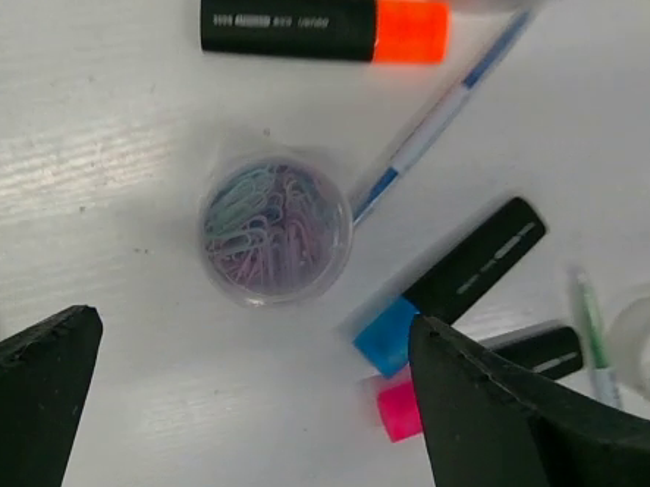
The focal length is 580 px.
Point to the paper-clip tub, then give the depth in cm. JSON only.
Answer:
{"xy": [273, 231], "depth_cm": 22.4}

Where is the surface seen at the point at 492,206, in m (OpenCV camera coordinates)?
(0.079, -0.018, 0.284)

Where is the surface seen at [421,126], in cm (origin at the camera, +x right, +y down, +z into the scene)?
(4.4, -5.3, 26.9)

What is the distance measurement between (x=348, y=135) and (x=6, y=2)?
0.508 feet

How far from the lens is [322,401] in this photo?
0.280 meters

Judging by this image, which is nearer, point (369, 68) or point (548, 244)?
point (369, 68)

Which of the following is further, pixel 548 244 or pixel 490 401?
pixel 548 244

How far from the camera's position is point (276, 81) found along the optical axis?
25.6cm

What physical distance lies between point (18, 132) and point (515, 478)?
0.233 meters

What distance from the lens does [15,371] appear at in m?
0.100

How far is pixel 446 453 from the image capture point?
0.387 ft

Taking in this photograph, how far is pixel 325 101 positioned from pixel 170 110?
6.8 centimetres

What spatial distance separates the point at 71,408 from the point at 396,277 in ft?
0.586

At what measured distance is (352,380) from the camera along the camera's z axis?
28.2 centimetres

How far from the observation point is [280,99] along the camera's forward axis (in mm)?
257

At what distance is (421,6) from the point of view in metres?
0.251

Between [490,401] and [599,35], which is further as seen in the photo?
[599,35]

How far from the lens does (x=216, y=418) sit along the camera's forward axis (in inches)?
10.63
